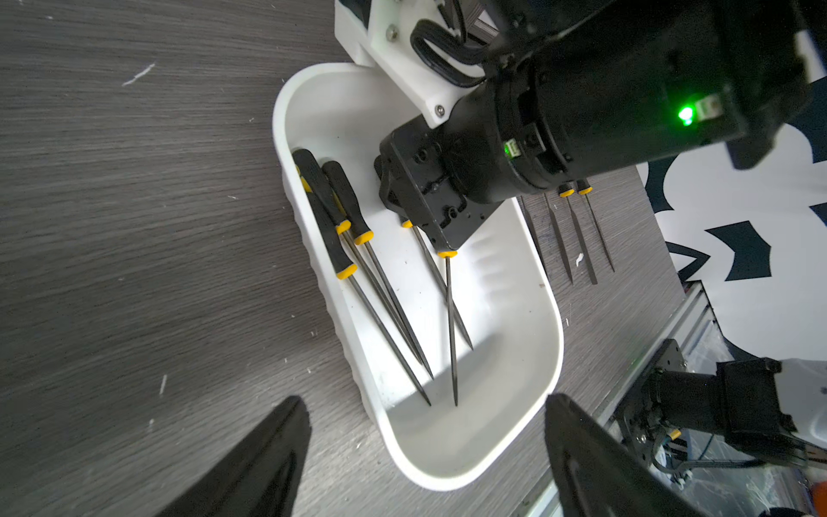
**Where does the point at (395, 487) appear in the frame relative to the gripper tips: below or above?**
below

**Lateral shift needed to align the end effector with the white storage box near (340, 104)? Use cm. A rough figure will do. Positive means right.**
-6

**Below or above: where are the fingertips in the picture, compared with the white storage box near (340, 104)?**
below

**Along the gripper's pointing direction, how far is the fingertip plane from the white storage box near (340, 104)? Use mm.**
166

